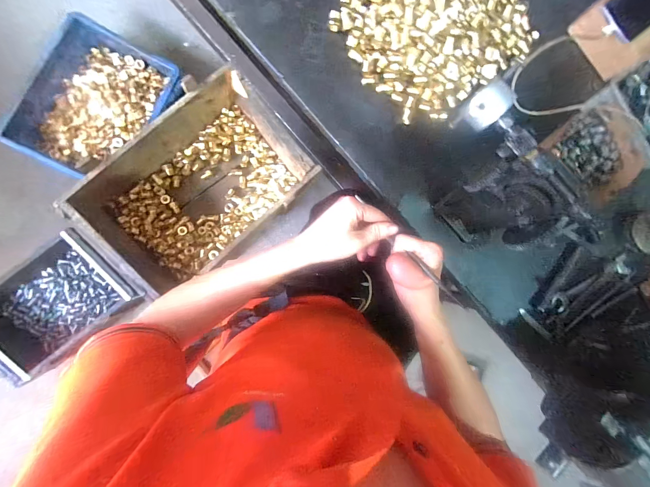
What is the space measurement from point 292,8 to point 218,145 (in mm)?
279

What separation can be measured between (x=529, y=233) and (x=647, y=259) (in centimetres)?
35.1

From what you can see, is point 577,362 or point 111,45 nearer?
point 577,362

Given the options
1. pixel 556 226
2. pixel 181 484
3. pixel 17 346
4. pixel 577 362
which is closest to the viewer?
pixel 181 484

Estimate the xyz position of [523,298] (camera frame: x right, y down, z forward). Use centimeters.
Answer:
(35.0, 9.7, 50.9)

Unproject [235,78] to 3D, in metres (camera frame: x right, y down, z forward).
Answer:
(-0.152, -0.280, 0.491)

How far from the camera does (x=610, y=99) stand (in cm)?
47.8

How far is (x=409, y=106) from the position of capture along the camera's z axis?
45.6 centimetres

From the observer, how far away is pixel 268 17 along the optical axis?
1.424ft

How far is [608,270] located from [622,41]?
14.96 inches

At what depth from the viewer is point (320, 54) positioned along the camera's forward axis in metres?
0.444

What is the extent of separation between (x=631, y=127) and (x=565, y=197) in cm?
31.0

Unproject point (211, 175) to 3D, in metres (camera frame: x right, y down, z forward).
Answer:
(-0.237, -0.142, 0.604)

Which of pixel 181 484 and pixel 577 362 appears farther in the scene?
pixel 577 362

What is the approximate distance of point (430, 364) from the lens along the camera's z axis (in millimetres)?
373

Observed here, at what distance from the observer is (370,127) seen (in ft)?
1.512

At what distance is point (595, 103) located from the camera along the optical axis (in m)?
0.487

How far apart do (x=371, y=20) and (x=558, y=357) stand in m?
0.633

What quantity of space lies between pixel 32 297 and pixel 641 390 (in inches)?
52.66

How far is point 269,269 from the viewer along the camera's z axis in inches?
13.49

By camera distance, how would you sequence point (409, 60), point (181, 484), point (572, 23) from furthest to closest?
point (572, 23)
point (409, 60)
point (181, 484)

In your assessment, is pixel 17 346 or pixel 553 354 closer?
pixel 553 354

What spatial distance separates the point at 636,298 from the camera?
1.752 ft
